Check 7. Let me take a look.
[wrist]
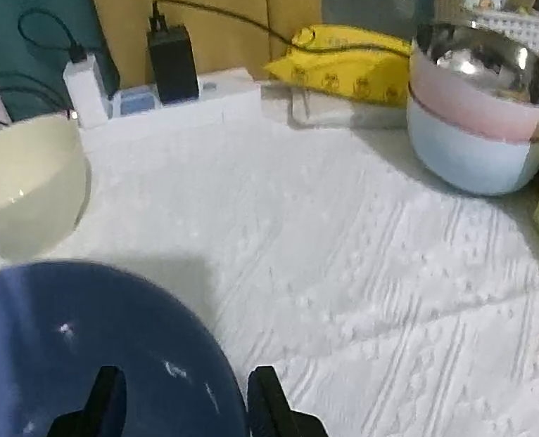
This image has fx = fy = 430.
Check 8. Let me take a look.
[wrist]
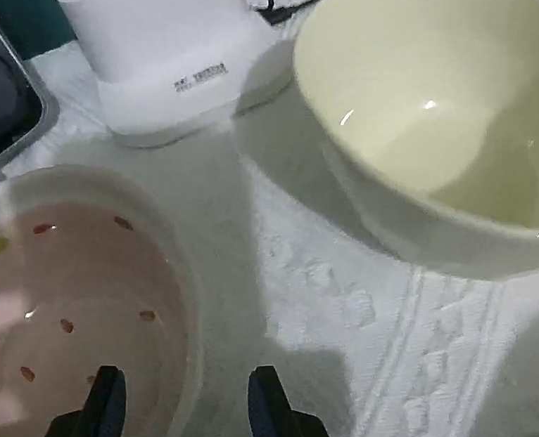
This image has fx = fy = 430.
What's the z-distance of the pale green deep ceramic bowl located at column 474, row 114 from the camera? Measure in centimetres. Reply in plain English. The pale green deep ceramic bowl located at column 474, row 114 sits about 18.0cm away.
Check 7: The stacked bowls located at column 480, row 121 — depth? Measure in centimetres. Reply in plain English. Close to 25.3cm.
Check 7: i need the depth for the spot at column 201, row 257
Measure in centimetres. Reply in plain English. Roughly 28.1cm.
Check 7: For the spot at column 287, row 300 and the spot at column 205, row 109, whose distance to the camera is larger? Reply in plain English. The more distant is the spot at column 205, row 109.
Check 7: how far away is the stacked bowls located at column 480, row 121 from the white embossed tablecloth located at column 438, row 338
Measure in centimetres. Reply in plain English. About 13.8cm.
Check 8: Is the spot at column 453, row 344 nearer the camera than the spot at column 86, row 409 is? No.
